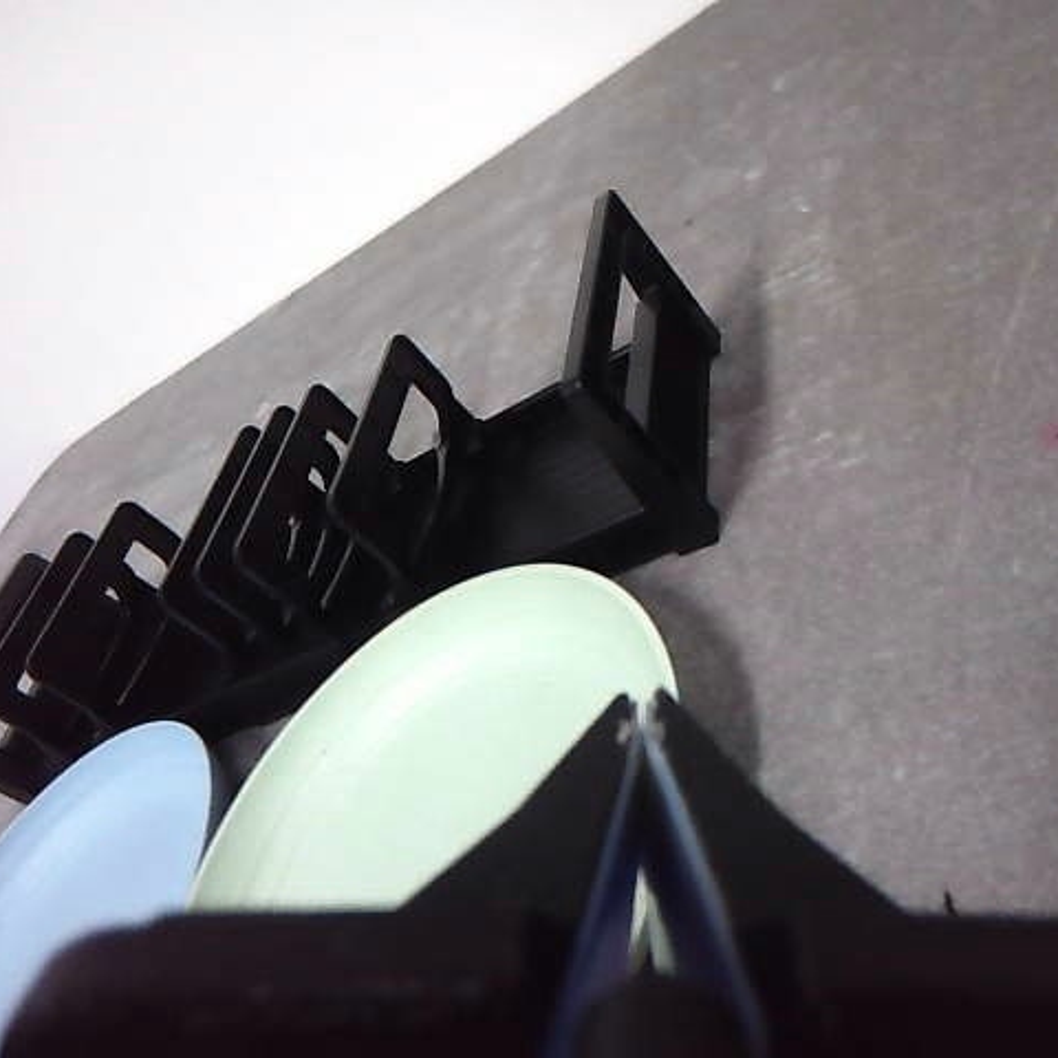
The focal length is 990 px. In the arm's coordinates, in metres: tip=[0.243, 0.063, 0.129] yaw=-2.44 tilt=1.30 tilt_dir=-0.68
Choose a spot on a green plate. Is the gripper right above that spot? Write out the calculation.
Green plate: at (450, 741)
Going straight down, the gripper lands at: (959, 1040)
Error right in the image ≈ -0.145 m
Error up in the image ≈ 0.125 m
Image right, in the arm's axes = (cos(yaw), sin(yaw)) = (cos(-2.44), sin(-2.44)) = (-0.764, -0.645)
Image up, in the arm's axes = (-sin(yaw), cos(yaw)) = (0.645, -0.764)
Move = error right × image right + error up × image up = -0.145 × (-0.764, -0.645) + 0.125 × (0.645, -0.764) = (0.191, -0.002) m
Target = tip + move = (0.243, 0.063) + (0.191, -0.002) = (0.434, 0.061) m
Distance to move = √(0.191² + (-0.002)²) = 0.191 m
Lined up (within 0.02 m)? 0.191 ≥ 0.02, so no
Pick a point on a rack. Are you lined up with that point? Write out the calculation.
Rack: at (474, 472)
Going straight down, the gripper lands at: (959, 1040)
Error right in the image ≈ -0.151 m
Error up in the image ≈ 0.268 m
Image right, in the arm's axes = (cos(yaw), sin(yaw)) = (cos(-2.44), sin(-2.44)) = (-0.764, -0.645)
Image up, in the arm's axes = (-sin(yaw), cos(yaw)) = (0.645, -0.764)
Move = error right × image right + error up × image up = -0.151 × (-0.764, -0.645) + 0.268 × (0.645, -0.764) = (0.288, -0.107) m
Target = tip + move = (0.243, 0.063) + (0.288, -0.107) = (0.531, -0.044) m
Distance to move = √(0.288² + (-0.107)²) = 0.307 m
Lined up (within 0.02 m)? 0.307 ≥ 0.02, so no
